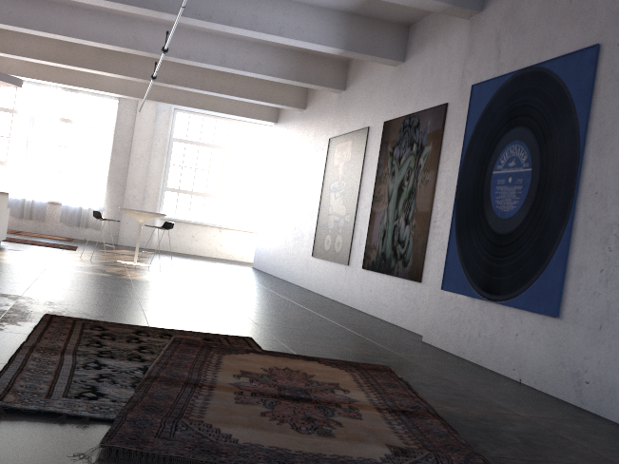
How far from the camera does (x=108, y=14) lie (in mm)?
13408

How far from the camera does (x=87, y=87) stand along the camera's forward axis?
18.9 meters

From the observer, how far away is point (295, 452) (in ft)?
11.4

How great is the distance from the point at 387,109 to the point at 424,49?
1.33 m

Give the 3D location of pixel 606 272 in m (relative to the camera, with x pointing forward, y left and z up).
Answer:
(5.91, -2.09, -0.28)

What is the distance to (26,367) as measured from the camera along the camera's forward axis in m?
4.39

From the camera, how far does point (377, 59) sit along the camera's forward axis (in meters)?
11.6

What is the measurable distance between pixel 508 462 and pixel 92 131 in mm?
19173

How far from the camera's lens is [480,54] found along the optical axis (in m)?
8.56

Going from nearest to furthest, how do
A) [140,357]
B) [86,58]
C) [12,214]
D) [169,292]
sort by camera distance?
[140,357]
[169,292]
[86,58]
[12,214]

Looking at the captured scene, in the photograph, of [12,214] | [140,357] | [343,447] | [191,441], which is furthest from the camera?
[12,214]

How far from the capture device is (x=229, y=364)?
17.7 feet

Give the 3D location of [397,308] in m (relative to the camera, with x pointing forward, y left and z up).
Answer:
(10.40, -1.09, -0.95)

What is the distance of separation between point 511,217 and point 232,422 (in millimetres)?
4285

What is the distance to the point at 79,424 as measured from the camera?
351 centimetres

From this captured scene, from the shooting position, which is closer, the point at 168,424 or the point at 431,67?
the point at 168,424

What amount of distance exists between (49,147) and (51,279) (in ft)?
40.7

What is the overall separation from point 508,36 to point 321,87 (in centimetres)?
666

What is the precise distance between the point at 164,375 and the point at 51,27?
9976 mm

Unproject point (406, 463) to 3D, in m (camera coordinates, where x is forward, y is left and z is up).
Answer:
(3.54, -0.41, -0.98)

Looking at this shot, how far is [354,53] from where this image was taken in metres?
11.5

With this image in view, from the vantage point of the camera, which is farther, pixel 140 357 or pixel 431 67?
pixel 431 67

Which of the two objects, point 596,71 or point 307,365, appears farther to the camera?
point 596,71
